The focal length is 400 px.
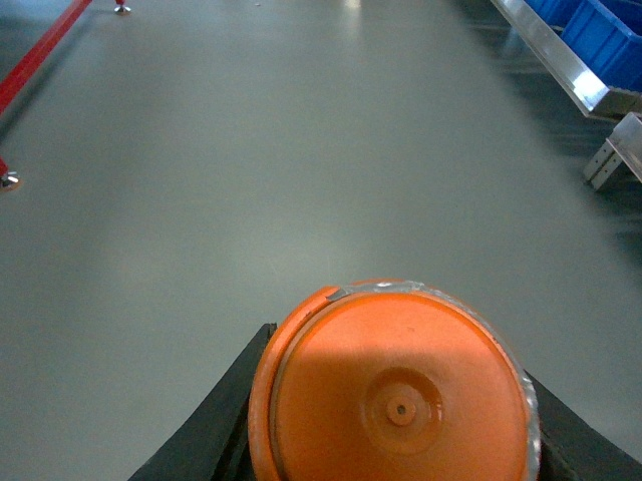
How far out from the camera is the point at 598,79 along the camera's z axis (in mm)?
1381

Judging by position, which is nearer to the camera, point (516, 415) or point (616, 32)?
point (516, 415)

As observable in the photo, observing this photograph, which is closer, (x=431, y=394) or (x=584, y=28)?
(x=431, y=394)

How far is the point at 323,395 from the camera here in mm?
64

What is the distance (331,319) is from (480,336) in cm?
2.5

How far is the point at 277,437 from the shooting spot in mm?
65

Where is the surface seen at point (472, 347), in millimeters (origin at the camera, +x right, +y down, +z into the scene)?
(24, 16, 67)

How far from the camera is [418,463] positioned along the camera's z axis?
0.061m

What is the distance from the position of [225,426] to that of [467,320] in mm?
43

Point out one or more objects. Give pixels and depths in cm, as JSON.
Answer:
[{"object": "orange cap", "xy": [397, 387], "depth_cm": 6.4}]

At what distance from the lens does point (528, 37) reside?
1727 millimetres

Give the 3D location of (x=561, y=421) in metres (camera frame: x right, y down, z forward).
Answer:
(0.037, 0.027, 0.064)

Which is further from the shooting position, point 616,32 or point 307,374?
point 616,32

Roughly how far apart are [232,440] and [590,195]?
188.4cm

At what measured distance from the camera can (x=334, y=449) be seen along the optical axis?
0.062 m

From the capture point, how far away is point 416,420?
62 millimetres

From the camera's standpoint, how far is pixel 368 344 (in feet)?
0.216
